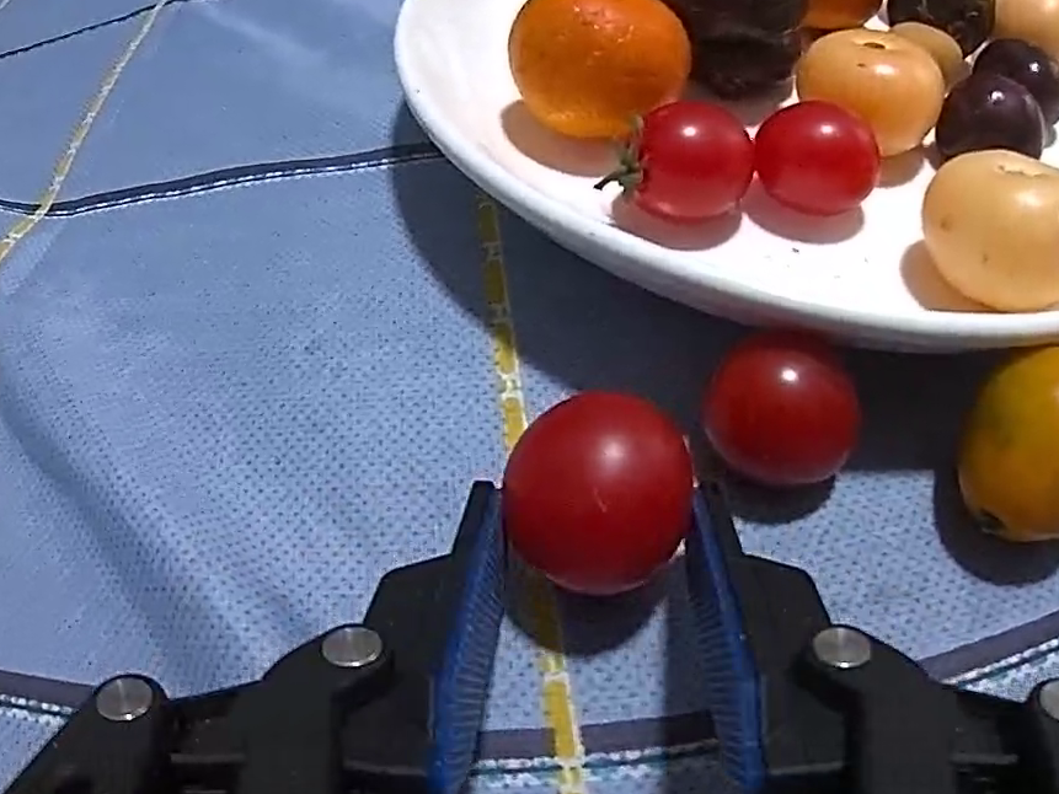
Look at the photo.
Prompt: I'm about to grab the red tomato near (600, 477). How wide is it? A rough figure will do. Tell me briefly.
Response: Around 29 mm, I'd say.

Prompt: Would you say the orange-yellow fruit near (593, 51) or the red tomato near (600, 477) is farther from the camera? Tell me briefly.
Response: the orange-yellow fruit

